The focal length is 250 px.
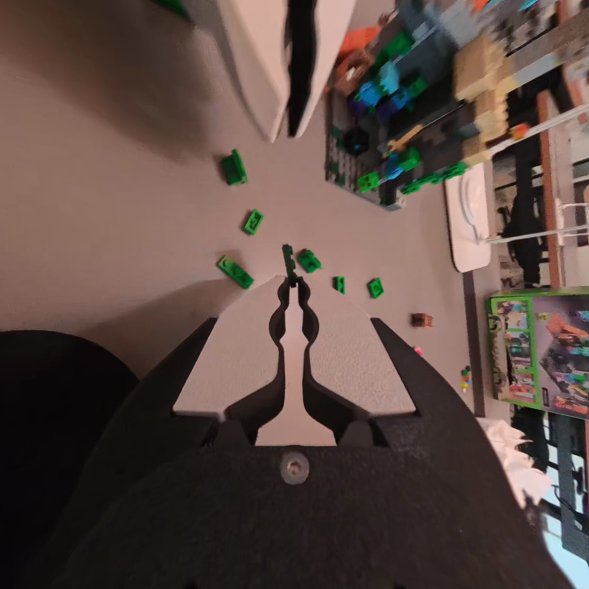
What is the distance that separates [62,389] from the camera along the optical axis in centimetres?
9.5

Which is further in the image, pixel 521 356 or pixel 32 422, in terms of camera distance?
pixel 521 356

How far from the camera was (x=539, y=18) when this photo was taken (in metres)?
0.171

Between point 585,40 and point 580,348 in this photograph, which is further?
point 580,348

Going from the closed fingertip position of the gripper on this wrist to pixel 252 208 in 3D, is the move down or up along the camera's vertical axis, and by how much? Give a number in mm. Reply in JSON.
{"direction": "up", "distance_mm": 49}

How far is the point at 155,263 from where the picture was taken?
0.131 meters

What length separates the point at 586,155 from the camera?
93.96 inches

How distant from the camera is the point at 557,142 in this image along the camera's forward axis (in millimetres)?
1305

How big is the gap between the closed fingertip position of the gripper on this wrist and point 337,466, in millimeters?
104

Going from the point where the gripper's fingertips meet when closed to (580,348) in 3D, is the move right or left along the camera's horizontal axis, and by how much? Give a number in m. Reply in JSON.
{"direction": "right", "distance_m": 0.420}

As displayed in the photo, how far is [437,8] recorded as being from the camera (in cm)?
16.7

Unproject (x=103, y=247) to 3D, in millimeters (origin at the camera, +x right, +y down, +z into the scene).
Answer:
(-91, -22, 118)

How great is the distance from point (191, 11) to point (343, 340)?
146 mm

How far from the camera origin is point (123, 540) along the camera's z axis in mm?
41

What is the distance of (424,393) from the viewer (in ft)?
0.224

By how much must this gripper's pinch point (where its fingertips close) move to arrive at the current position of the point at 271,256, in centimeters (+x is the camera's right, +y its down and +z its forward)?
(-1.6, -1.8, 3.0)

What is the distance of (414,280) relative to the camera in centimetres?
29.2

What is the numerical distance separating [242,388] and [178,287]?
0.090 metres

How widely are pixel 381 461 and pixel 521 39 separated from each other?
29.9cm

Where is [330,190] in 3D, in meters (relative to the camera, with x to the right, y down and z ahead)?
(0.031, -0.089, 0.213)

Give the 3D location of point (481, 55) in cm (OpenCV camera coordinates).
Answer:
(12.6, -16.1, 16.6)

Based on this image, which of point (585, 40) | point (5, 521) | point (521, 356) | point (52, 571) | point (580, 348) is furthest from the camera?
point (521, 356)

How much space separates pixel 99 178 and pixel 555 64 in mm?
296

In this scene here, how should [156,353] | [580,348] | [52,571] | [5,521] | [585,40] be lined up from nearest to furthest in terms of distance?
[52,571] → [5,521] → [156,353] → [585,40] → [580,348]

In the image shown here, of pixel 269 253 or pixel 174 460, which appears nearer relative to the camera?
pixel 174 460

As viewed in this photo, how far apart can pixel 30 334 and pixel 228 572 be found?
0.114 m

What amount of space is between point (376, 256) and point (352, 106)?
0.134m
